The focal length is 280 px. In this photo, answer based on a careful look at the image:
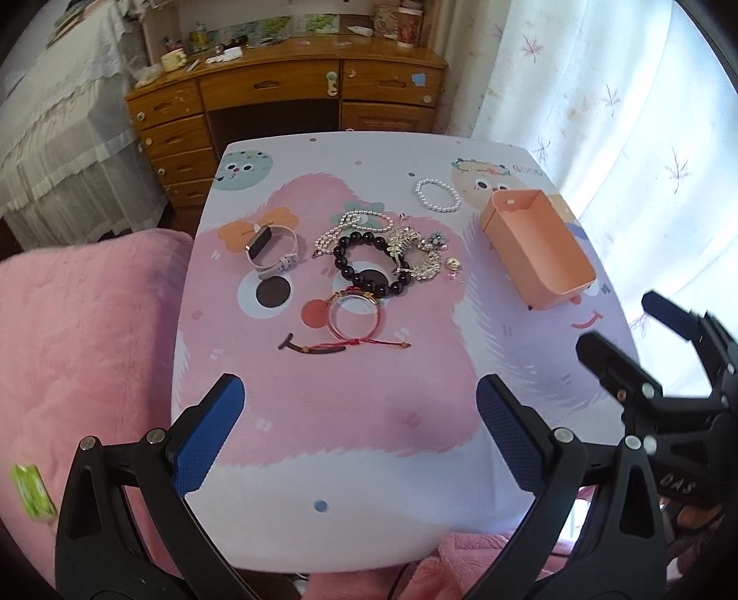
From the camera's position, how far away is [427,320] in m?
0.32

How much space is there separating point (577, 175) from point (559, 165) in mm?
56

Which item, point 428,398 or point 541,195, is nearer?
point 428,398

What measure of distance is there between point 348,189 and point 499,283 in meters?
0.26

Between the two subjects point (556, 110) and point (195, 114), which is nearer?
point (556, 110)

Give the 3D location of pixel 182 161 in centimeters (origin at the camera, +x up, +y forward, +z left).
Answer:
(54.4, 94.3, 76.5)

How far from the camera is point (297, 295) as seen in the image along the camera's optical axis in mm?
321

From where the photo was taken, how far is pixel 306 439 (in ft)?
0.80

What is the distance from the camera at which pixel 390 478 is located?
229 mm

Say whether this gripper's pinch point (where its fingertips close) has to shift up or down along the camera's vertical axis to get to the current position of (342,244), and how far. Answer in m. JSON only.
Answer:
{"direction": "up", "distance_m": 0.090}

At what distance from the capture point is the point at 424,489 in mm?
224

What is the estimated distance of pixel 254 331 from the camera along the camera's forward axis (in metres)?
0.30

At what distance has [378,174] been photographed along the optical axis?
0.44m

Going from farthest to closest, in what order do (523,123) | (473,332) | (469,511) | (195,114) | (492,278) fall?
(195,114) → (523,123) → (492,278) → (473,332) → (469,511)

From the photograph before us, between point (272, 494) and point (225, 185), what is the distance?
17.44 inches

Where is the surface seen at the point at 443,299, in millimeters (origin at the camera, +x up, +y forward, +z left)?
(-12, 330, -98)

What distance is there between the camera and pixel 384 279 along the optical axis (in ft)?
1.11

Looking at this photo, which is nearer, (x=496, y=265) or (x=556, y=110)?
(x=496, y=265)

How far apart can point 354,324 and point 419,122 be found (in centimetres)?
91.4

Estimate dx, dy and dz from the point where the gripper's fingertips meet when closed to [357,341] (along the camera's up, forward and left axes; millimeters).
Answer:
(-20, 166, 5)

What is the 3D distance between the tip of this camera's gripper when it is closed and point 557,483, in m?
0.10

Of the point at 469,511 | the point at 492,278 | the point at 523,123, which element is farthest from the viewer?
the point at 523,123

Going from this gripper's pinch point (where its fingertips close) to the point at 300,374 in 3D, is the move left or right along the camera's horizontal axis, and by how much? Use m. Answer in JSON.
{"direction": "left", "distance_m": 0.062}

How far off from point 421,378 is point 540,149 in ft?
1.94

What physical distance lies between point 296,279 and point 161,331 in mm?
375

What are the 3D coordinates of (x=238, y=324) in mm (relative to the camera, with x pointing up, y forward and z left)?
(-39, 298, 140)

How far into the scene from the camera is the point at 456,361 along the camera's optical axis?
29.2cm
